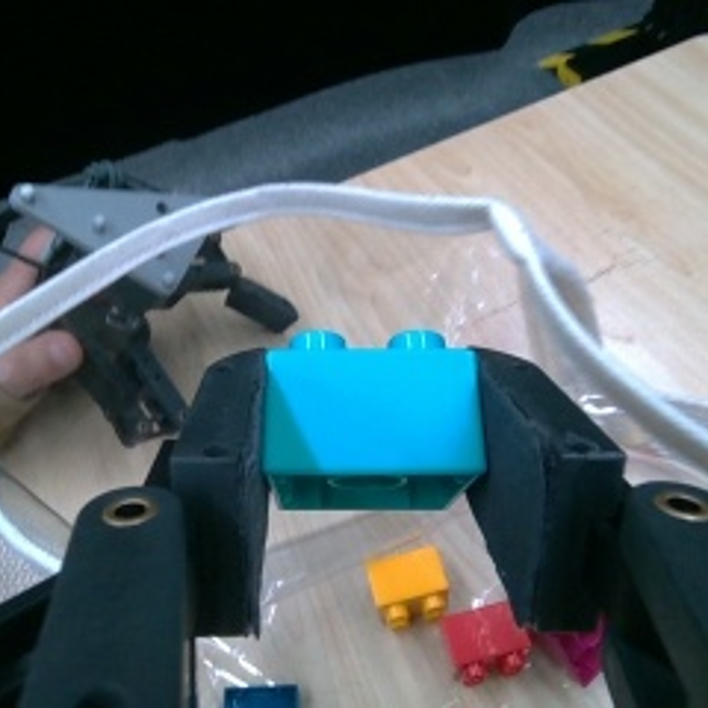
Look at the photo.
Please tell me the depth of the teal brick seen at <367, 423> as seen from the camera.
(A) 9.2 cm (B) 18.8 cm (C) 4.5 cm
A
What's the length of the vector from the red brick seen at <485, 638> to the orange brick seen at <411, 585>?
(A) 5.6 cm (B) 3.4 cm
B
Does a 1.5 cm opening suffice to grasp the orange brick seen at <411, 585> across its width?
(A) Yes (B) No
B
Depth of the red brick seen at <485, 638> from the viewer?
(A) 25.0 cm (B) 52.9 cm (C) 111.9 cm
A
